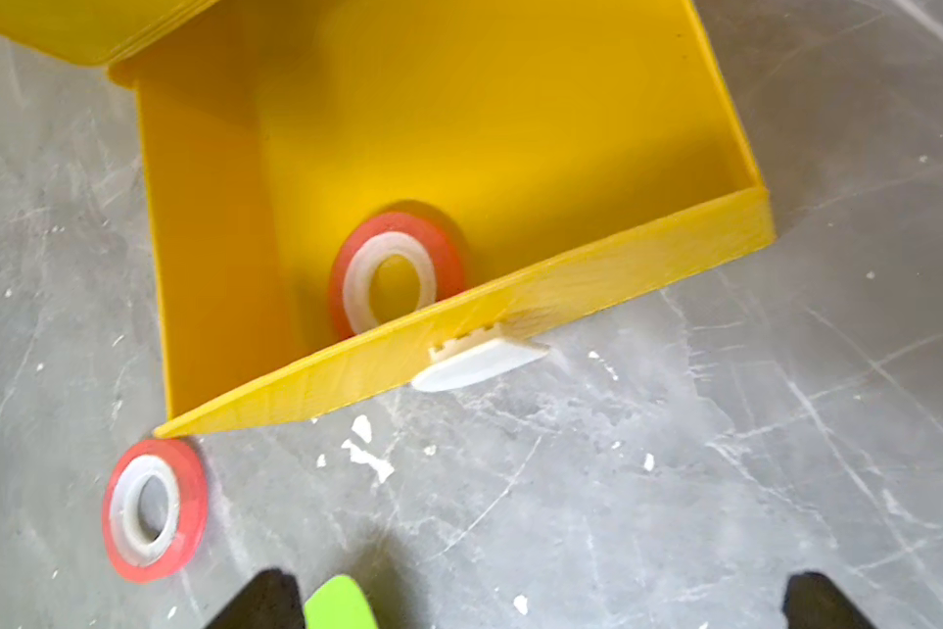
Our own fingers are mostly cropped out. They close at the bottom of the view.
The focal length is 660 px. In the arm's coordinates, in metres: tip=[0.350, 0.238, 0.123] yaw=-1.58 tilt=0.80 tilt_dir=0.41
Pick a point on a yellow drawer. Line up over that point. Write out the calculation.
Yellow drawer: at (465, 61)
Spot straight below the gripper: (680, 507)
Offset right in the picture ≈ -0.071 m
Offset up in the picture ≈ 0.146 m
Picture right, in the arm's axes = (cos(yaw), sin(yaw)) = (cos(-1.58), sin(-1.58)) = (-0.009, -1.000)
Picture up, in the arm's axes = (-sin(yaw), cos(yaw)) = (1.000, -0.009)
Move = offset right * picture right + offset up * picture up = -0.071 * (-0.009, -1.000) + 0.146 * (1.000, -0.009) = (0.147, 0.070) m
Goal = tip + move = (0.350, 0.238) + (0.147, 0.070) = (0.497, 0.308) m
Distance to move = sqrt(0.147^2 + 0.070^2) = 0.163 m
Lined up before moving (within 0.02 m)? 0.163 >= 0.02, so no
